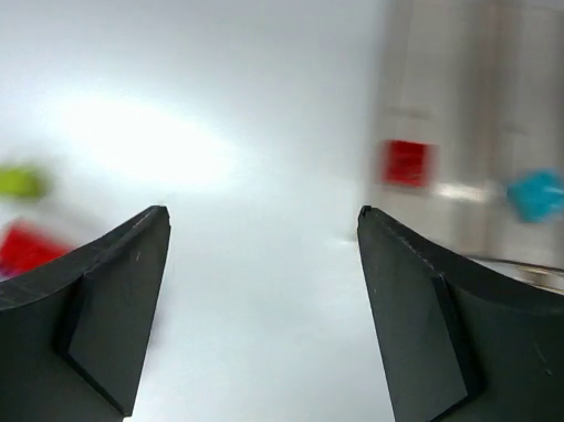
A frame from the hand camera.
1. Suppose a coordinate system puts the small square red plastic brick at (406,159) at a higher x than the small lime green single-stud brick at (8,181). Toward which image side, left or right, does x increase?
right
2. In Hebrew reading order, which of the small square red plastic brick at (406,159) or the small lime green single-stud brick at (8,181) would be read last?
the small lime green single-stud brick
